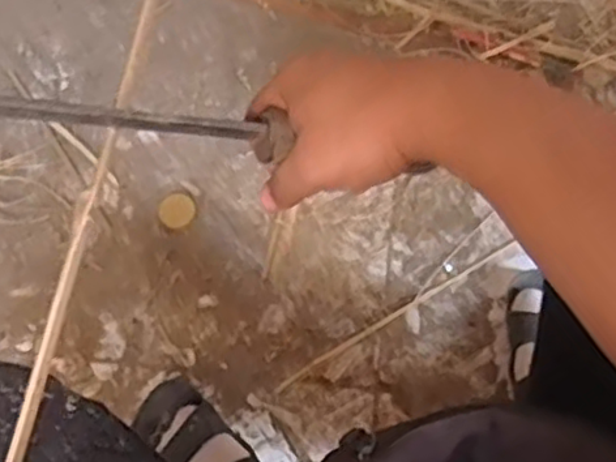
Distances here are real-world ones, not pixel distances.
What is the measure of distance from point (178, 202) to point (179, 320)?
0.13 metres

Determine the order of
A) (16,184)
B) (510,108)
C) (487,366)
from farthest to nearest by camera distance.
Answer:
(16,184), (487,366), (510,108)

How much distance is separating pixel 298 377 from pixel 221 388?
7.8cm

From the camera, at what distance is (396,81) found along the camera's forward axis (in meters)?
0.39

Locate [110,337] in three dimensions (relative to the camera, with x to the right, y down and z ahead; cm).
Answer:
(-20.3, 10.9, 82.0)

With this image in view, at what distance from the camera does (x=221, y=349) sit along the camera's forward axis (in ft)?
2.64

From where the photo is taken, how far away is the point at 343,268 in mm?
823

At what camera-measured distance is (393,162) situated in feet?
1.28

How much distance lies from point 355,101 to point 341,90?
1.1 cm

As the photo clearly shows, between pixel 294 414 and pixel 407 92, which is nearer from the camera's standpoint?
pixel 407 92

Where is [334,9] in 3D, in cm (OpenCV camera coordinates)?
(3.1, -25.7, 91.5)

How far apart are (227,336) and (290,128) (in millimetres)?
432

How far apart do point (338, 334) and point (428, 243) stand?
0.444ft

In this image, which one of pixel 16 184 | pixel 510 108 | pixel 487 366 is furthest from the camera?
pixel 16 184

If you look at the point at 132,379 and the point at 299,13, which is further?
the point at 299,13

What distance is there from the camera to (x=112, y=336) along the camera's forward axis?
0.82 m

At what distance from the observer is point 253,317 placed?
2.666 feet

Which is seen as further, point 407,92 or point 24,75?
point 24,75

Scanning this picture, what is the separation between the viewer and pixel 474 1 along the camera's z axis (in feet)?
2.95

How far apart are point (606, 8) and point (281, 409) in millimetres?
573

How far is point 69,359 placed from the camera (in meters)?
0.81

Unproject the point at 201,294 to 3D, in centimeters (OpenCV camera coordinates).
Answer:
(-11.0, 6.6, 82.5)

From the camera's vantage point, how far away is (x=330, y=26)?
2.974ft
